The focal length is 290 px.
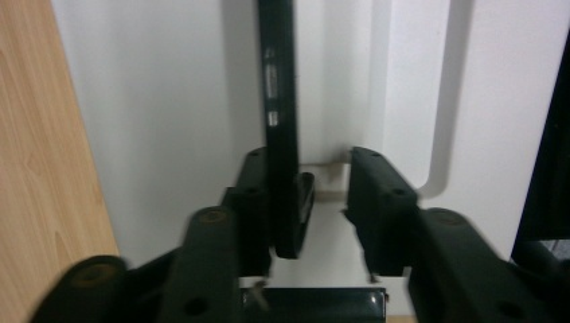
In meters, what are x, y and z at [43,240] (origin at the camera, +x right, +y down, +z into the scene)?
(-0.257, 0.084, 0.309)

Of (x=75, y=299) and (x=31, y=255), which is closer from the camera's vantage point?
(x=75, y=299)

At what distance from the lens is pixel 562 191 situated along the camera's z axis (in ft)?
0.845

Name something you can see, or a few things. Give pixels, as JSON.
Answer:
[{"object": "handle bar", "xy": [280, 101]}]

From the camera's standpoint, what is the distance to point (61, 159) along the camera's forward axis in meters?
0.276

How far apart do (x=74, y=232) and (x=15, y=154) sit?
93 millimetres

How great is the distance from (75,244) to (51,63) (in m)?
0.183

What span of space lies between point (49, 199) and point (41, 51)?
0.143 meters

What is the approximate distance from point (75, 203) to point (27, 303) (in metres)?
0.159

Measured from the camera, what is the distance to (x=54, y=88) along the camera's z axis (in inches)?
10.01

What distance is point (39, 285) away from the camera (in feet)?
1.081

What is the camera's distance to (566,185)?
255 millimetres

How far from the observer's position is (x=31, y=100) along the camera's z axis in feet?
0.849

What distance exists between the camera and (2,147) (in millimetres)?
275

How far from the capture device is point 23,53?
0.807 feet

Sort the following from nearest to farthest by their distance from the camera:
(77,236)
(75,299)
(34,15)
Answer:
(75,299) → (34,15) → (77,236)

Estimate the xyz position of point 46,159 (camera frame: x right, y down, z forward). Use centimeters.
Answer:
(-22.9, -0.2, 27.7)

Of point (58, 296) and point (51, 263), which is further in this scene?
point (51, 263)
